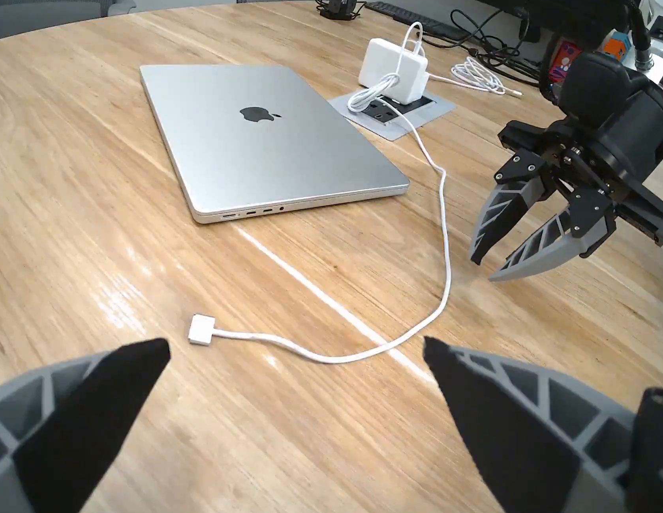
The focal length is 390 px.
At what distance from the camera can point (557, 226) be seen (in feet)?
0.851

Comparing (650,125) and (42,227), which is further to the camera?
(42,227)

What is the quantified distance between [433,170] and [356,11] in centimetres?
81.5

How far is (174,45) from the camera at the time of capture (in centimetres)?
57.6

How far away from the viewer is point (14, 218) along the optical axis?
25.4cm

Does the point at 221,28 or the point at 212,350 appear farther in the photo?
the point at 221,28

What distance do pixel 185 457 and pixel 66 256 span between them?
164 mm

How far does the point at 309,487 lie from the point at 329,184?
25.0 cm

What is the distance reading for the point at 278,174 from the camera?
34.7 cm

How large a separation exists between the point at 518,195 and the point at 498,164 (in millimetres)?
264

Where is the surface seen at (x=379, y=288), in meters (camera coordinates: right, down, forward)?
(0.038, 0.025, 0.301)

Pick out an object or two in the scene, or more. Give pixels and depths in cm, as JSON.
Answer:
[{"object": "closed silver MacBook", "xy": [265, 139], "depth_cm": 38.6}, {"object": "wooden desk", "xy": [14, 184], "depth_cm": 27.7}]

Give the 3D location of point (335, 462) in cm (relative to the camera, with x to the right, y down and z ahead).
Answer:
(0.4, 11.1, 20.2)

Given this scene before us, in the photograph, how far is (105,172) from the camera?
1.037ft

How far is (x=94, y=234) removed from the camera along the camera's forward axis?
265mm

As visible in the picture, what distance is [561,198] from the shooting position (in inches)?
19.55

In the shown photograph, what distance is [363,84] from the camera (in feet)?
2.000

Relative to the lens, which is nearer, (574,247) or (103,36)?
(574,247)
